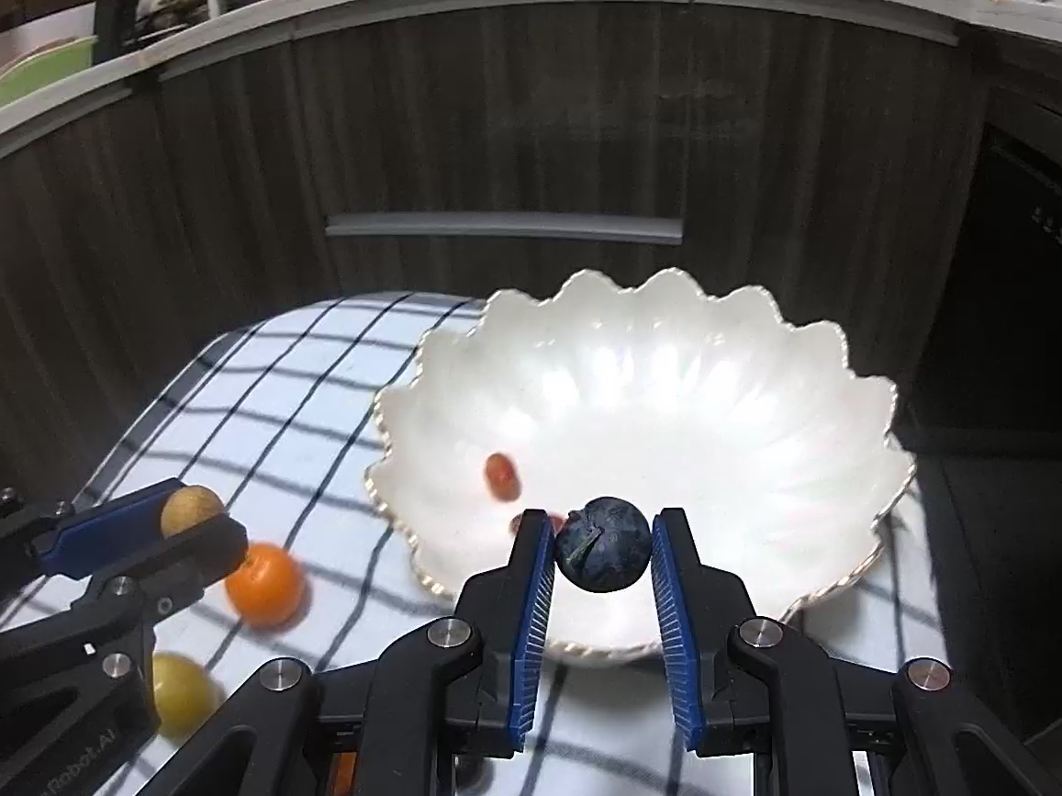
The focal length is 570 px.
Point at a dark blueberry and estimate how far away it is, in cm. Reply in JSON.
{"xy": [601, 545], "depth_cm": 11.5}
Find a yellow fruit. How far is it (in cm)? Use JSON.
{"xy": [193, 504], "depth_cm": 12.9}
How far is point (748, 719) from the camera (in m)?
0.064
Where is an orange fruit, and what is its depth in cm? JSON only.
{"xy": [264, 588], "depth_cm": 23.7}
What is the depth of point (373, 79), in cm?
69.6
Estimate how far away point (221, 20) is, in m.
0.613
